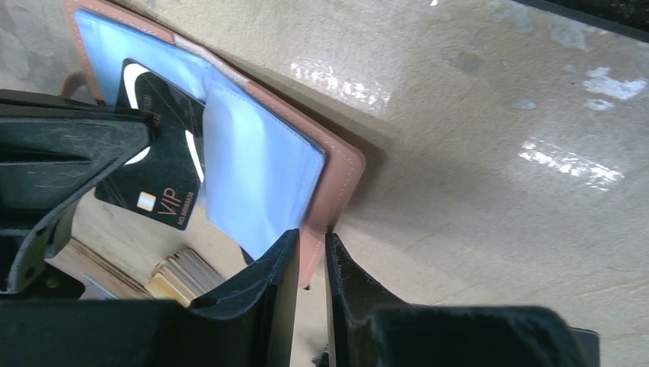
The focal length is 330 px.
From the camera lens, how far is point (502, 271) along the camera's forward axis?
135 millimetres

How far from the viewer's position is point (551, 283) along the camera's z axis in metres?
0.127

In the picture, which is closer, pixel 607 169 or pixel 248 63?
pixel 607 169

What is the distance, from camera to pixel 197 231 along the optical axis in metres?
0.242

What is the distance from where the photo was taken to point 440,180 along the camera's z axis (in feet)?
0.408

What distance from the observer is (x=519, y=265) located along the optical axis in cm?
13.0

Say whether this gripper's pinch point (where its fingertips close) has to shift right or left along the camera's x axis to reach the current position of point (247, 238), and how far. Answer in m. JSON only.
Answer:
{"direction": "left", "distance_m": 0.038}

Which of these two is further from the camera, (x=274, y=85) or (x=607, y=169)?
(x=274, y=85)

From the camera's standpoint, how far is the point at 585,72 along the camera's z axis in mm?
86

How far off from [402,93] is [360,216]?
0.064 meters

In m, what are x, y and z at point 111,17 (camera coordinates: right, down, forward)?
(-0.100, -0.077, 0.149)

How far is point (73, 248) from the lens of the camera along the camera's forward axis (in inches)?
16.23

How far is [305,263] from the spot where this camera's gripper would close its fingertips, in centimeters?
3.1

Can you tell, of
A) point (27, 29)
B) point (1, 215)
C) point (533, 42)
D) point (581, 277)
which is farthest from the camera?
point (27, 29)

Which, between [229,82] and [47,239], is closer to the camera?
[229,82]

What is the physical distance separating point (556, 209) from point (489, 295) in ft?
0.179

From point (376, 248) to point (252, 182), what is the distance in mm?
69

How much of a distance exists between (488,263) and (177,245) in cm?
24.0

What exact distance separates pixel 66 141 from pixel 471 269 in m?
0.200

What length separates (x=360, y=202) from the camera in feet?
0.493

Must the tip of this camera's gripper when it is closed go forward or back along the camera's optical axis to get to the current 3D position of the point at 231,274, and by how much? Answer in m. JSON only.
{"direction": "forward", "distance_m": 0.109}

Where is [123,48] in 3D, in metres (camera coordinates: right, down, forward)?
(-0.096, -0.064, 0.151)

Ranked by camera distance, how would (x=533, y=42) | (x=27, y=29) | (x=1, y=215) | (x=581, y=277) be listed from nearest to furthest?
(x=533, y=42)
(x=581, y=277)
(x=1, y=215)
(x=27, y=29)

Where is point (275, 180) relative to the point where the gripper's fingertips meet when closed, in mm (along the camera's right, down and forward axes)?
(-17, -27, 0)

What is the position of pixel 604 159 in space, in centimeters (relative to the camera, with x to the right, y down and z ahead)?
(8.1, -0.8, 9.5)

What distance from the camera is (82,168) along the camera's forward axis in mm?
167

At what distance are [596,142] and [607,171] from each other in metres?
0.010
